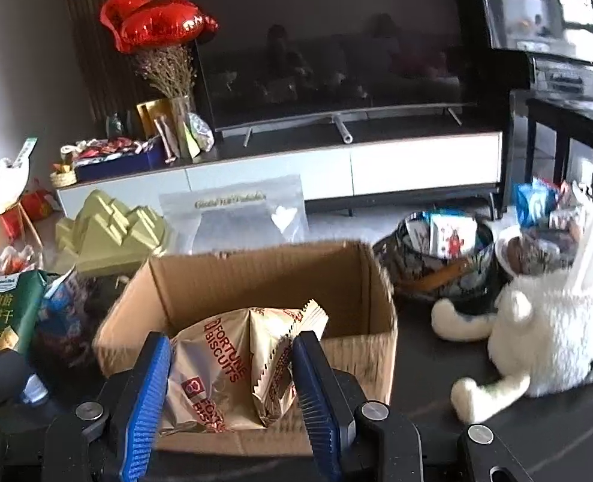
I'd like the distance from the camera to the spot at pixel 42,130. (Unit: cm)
248.8 cm
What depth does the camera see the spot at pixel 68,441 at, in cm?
5.7 cm
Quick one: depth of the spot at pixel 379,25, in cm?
137.3 cm
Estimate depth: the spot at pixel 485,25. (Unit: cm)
121.7 cm
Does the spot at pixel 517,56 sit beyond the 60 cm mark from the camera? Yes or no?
yes
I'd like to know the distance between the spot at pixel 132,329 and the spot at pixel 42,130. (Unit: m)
3.105 m
